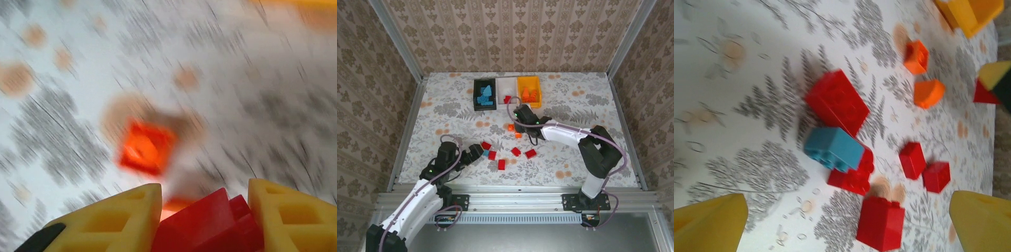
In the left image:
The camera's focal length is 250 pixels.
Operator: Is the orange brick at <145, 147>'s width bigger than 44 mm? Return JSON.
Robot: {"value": false}
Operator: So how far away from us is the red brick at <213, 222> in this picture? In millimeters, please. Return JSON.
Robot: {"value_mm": 75}
